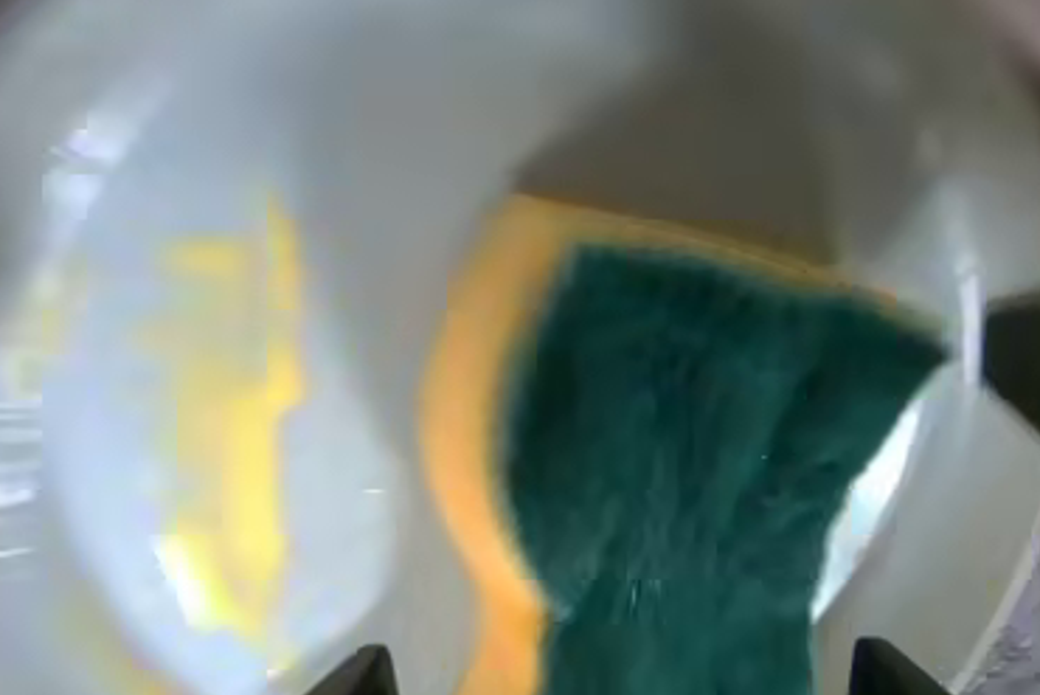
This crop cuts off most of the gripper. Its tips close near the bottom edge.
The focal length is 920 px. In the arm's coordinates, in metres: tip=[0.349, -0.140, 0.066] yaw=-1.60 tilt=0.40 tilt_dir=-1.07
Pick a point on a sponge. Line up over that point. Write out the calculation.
Sponge: pixel (670, 507)
Where the gripper would land: (525, 531)
Offset right in the picture ≈ 0.020 m
Offset up in the picture ≈ 0.004 m
Picture right, in the arm's axes = (cos(yaw), sin(yaw)) = (cos(-1.60), sin(-1.60)) = (-0.029, -1.000)
Picture up, in the arm's axes = (-sin(yaw), cos(yaw)) = (1.000, -0.029)
Move = offset right × picture right + offset up × picture up = 0.020 × (-0.029, -1.000) + 0.004 × (1.000, -0.029) = (0.003, -0.020) m
Target = tip + move = (0.349, -0.140) + (0.003, -0.020) = (0.352, -0.160) m
Length of the move = √(0.003² + (-0.020)²) = 0.02022 m
Lined up before the move (within 0.02 m)? 0.02022 ≥ 0.02, so no
